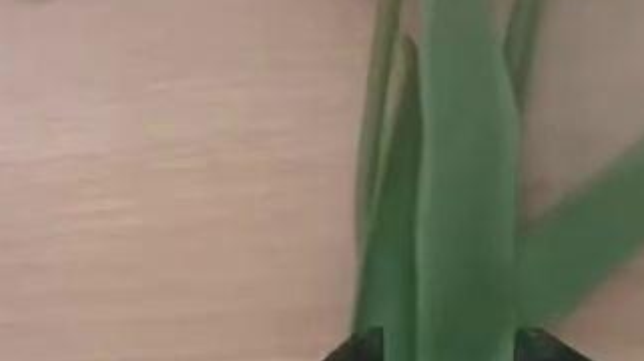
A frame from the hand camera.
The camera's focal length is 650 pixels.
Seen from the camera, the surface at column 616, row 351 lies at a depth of eleven centimetres.
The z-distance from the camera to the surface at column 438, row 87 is twelve centimetres.
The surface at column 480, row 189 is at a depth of twelve centimetres.
